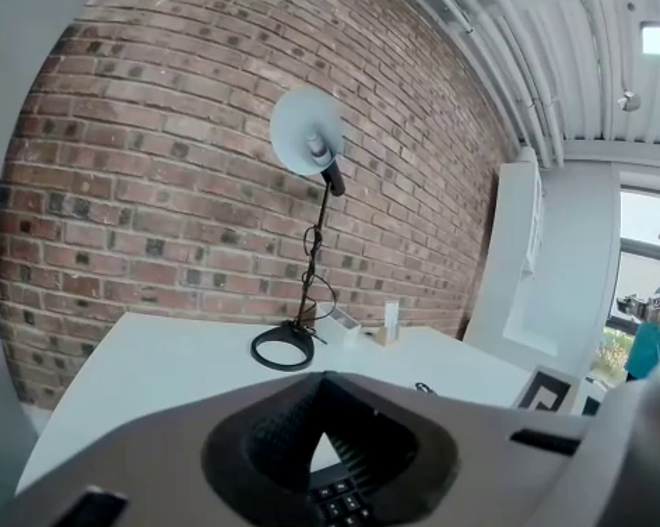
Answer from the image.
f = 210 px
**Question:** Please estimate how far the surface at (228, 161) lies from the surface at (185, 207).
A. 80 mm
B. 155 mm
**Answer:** B. 155 mm

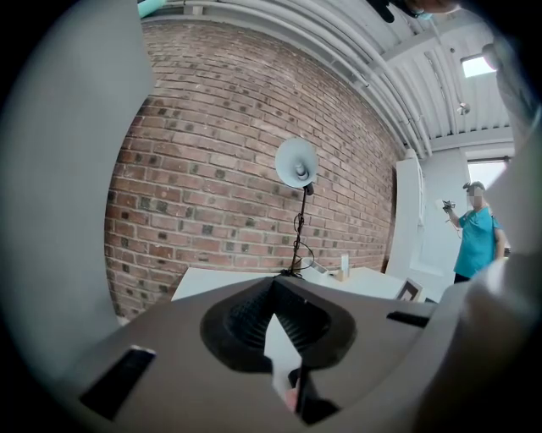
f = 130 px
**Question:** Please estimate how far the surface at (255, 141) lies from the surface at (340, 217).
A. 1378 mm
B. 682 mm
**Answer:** B. 682 mm

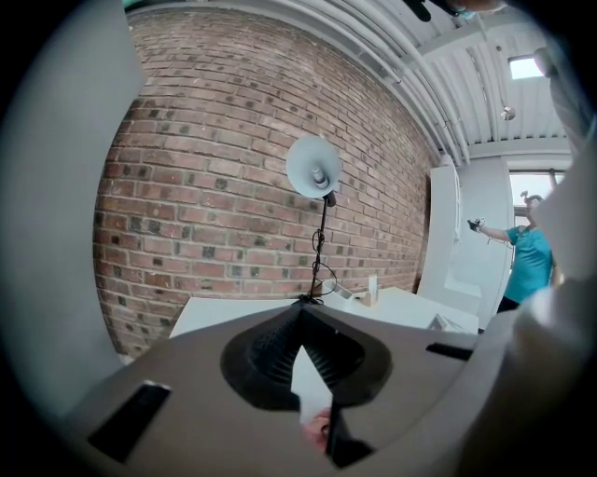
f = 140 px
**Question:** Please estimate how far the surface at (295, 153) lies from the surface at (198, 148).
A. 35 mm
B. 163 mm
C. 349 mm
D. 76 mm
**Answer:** C. 349 mm

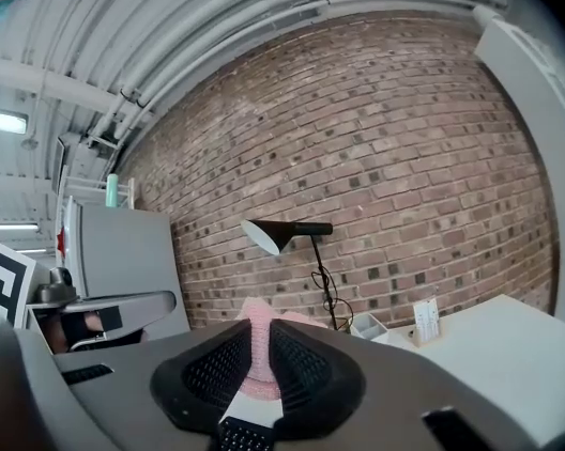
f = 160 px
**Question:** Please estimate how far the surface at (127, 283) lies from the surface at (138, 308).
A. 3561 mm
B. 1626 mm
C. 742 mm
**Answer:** C. 742 mm

